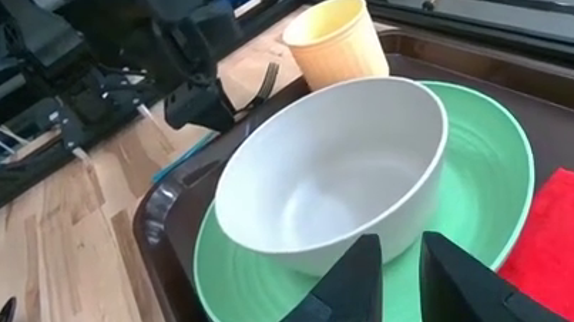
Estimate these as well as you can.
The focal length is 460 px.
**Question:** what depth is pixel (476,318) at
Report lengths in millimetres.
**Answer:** 61

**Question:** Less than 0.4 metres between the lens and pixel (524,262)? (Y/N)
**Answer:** Y.

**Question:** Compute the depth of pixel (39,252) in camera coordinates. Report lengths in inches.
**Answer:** 21.8

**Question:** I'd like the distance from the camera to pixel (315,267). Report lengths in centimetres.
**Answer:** 26.8

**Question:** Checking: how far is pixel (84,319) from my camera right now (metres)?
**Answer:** 0.423

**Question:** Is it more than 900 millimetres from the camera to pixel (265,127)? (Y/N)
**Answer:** N.

